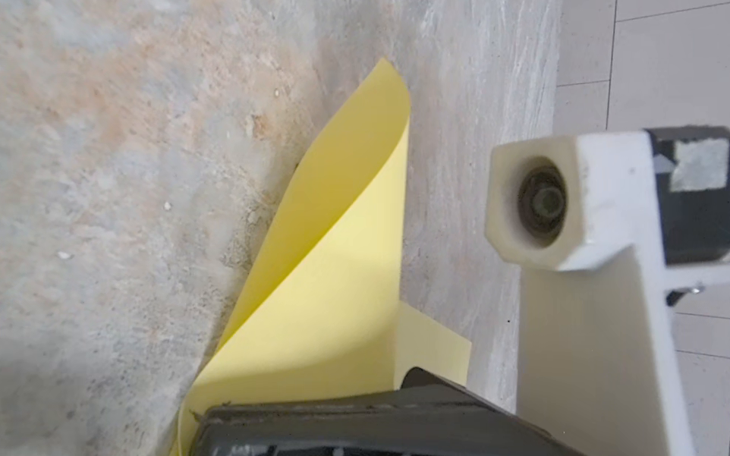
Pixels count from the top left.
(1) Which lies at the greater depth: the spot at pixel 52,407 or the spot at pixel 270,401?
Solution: the spot at pixel 270,401
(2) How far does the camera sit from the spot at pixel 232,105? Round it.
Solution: ~12 centimeters
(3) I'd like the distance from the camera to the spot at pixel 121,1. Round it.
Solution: ~9 centimeters
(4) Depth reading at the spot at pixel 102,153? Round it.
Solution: ~9 centimeters
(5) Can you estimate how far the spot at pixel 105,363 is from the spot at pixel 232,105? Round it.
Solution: ~6 centimeters
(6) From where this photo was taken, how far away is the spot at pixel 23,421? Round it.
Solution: ~7 centimeters
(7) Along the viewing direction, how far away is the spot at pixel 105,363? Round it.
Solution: ~9 centimeters
